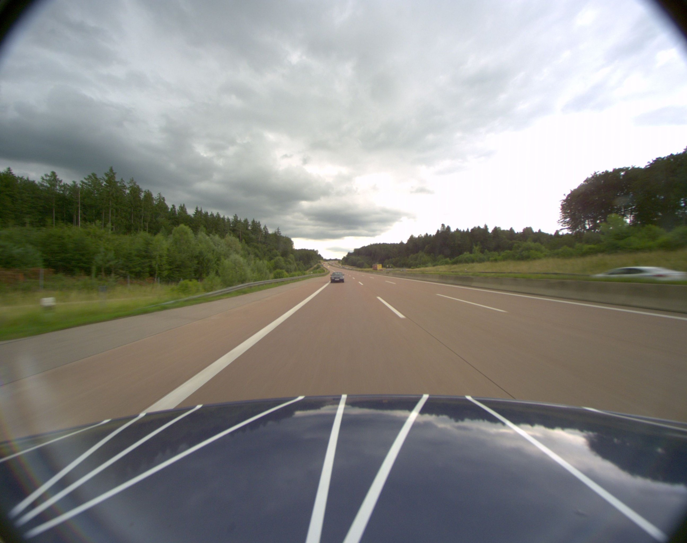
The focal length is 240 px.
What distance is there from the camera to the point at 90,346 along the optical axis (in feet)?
19.4

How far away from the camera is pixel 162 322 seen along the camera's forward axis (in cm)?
879

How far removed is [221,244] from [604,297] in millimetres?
66368

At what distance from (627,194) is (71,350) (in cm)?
12163

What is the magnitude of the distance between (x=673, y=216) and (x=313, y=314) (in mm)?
104126

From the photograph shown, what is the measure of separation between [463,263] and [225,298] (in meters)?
77.0

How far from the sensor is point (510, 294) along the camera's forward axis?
1405 cm

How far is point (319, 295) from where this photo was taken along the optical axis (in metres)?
16.2

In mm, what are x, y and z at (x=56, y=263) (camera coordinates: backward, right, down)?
(-27723, -33152, -1178)

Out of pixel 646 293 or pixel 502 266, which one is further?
pixel 502 266

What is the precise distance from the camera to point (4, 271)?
20.4 m

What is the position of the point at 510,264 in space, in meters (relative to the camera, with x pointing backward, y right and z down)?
(-52.53, 36.14, -2.19)

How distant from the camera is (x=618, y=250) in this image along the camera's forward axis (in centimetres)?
3424

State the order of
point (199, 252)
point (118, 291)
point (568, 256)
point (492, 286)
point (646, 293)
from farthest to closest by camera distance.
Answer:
point (199, 252), point (568, 256), point (118, 291), point (492, 286), point (646, 293)

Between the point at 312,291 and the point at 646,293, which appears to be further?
the point at 312,291

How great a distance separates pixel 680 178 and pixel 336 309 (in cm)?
10049

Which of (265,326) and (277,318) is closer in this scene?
(265,326)

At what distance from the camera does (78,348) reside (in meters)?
5.85

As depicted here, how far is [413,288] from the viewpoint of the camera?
65.6 feet

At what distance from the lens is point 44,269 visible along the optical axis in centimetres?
2336

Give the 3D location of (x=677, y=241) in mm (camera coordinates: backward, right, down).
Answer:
(-28257, 39002, -3837)

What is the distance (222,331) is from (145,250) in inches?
1603

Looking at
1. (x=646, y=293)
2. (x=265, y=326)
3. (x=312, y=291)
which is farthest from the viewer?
(x=312, y=291)
